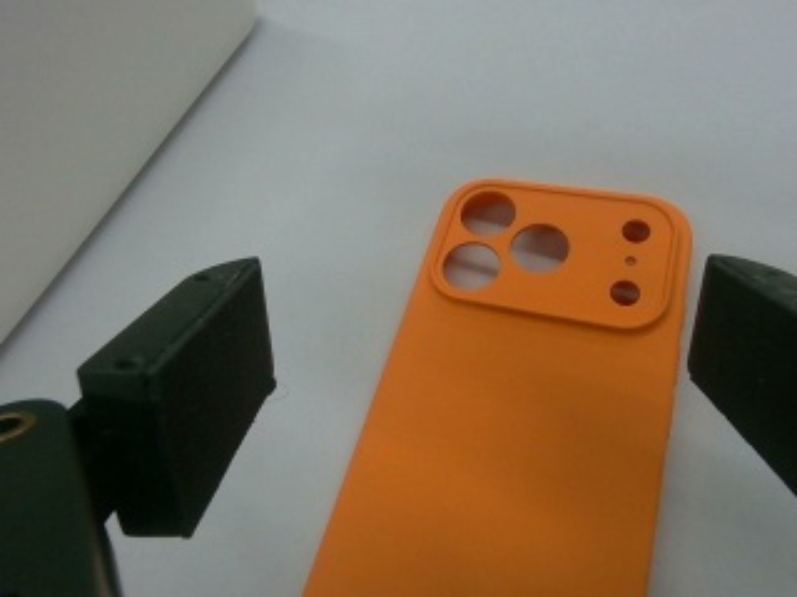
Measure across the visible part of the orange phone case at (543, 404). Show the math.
Real span ~ 7.4 cm
Opposite edges: (382, 382), (668, 422)
Apparent span = sqrt((668 - 382)**2 + (422 - 382)**2) = 289 px
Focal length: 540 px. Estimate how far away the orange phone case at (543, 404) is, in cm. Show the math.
Depth = focal length * real span / apparent span = 540 * 7.4 / 289 = 13.8 cm
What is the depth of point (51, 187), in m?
0.188
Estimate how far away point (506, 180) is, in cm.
18.9
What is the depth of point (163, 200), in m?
0.218
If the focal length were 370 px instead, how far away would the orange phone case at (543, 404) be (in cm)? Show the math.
Depth = focal length * real span / apparent span = 370 * 7.4 / 289 = 9.5 cm
